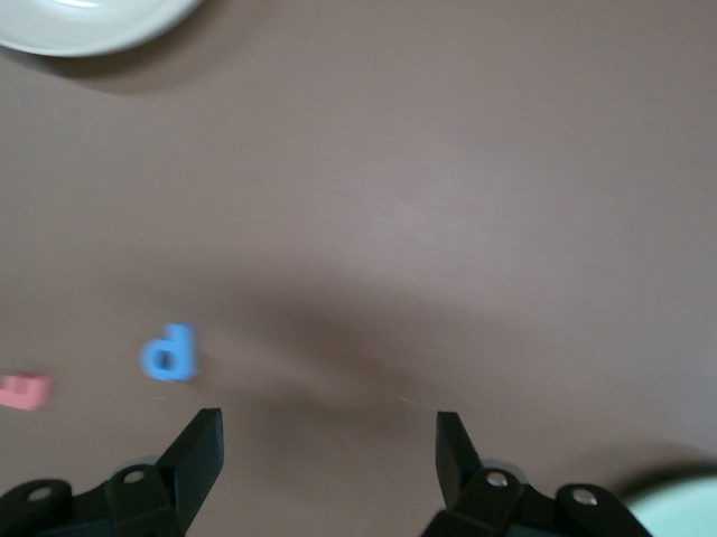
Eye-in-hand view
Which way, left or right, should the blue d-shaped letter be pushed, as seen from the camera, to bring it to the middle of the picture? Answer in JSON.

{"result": "right"}

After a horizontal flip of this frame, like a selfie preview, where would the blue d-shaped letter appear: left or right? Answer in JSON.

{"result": "right"}

